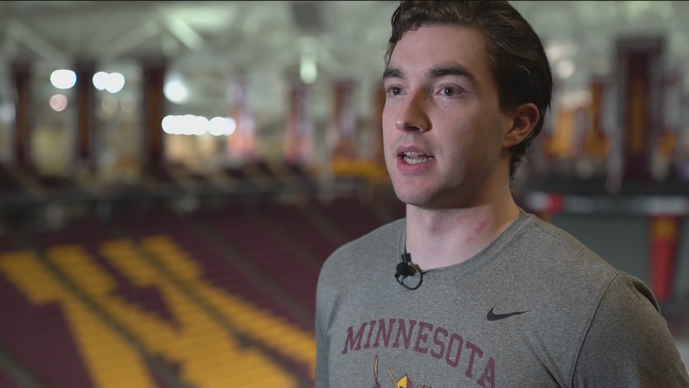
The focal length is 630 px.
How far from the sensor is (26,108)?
1423 centimetres

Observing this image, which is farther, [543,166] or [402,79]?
[543,166]

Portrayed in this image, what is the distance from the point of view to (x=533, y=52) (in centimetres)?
115

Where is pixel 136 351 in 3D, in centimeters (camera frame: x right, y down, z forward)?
(-244, 185, 735)

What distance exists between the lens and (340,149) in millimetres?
20281

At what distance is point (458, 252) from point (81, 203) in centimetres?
998

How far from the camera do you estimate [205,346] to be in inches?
314

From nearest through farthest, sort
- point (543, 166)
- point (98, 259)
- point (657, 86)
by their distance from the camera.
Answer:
point (98, 259), point (657, 86), point (543, 166)

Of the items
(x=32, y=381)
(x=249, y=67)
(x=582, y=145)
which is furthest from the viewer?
(x=582, y=145)

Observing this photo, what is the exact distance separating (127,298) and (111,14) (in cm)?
587

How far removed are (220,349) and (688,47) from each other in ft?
51.4

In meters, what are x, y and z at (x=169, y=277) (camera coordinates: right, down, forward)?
(-2.57, 1.22, 9.20)

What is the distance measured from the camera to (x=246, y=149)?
17594 millimetres

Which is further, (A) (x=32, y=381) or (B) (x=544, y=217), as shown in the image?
(B) (x=544, y=217)

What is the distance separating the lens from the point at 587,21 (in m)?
11.9

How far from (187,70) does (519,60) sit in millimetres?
18728

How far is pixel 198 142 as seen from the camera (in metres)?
28.4

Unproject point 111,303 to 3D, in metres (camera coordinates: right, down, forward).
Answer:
(-3.04, 1.42, 8.14)

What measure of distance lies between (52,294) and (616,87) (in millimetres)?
9569

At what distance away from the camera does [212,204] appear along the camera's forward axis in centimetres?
1299

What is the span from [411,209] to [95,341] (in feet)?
23.1

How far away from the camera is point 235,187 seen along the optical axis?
13383 mm

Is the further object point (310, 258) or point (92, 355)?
point (310, 258)
